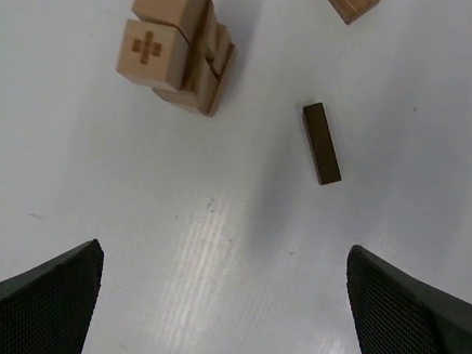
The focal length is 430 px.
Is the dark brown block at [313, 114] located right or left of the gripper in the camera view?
right
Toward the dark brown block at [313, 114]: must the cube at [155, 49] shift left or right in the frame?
right
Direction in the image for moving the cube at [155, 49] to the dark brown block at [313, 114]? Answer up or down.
down
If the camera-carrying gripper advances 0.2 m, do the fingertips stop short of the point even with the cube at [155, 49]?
no
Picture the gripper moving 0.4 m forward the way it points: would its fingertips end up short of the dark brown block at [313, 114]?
no
